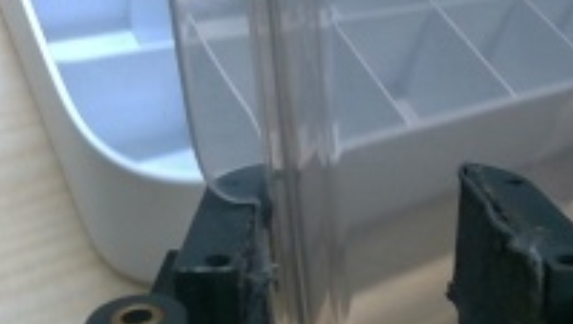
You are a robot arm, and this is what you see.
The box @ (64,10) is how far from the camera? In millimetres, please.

302

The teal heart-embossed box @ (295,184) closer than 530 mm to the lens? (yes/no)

not in this picture

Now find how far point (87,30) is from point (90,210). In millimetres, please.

128

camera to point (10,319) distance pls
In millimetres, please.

221

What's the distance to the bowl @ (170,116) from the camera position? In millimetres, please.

can't see any bowl

